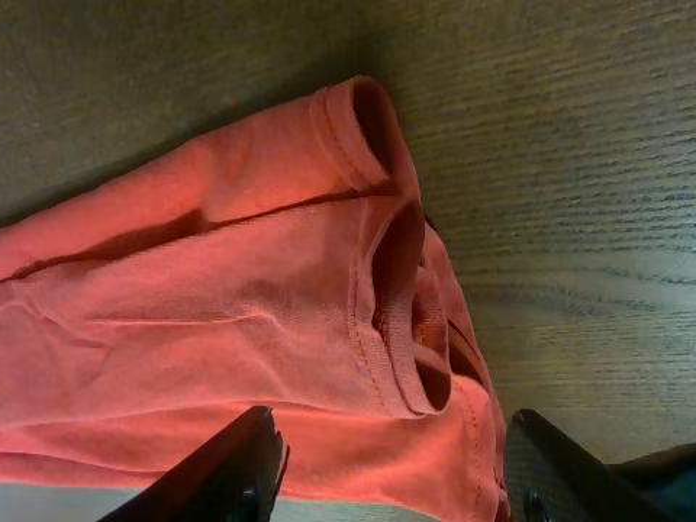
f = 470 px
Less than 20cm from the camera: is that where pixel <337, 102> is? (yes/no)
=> Yes
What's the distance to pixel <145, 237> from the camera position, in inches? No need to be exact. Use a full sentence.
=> Looking through the camera, pixel <145, 237> is about 7in away.
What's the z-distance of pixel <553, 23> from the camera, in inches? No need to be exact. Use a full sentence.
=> In this image, the depth of pixel <553, 23> is roughly 4in.
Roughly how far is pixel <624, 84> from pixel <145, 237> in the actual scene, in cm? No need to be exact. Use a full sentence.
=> A string stretched from pixel <624, 84> to pixel <145, 237> would measure 16cm.
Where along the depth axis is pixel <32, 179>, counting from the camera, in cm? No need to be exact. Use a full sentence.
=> Pixel <32, 179> appears at a camera distance of 20cm.
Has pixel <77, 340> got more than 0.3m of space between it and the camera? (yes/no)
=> No
